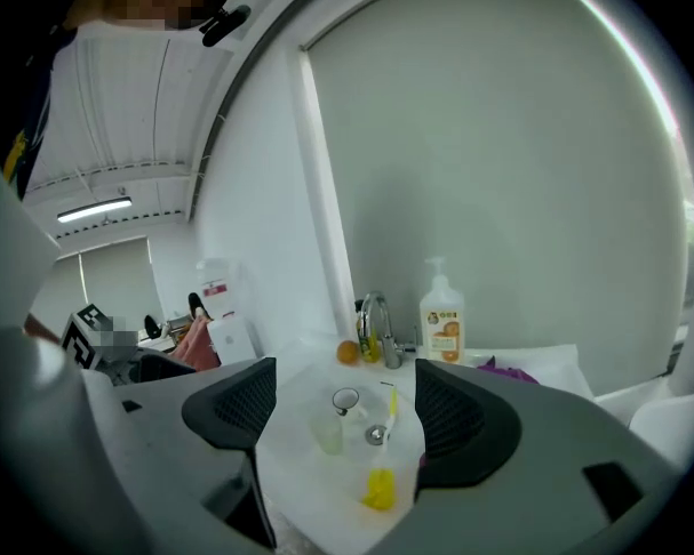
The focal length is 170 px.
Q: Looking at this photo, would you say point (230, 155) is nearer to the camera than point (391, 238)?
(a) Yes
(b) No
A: b
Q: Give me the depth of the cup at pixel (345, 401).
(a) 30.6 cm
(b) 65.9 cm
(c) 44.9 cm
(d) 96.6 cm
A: c
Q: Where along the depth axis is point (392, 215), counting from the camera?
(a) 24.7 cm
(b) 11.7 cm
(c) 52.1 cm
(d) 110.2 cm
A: c
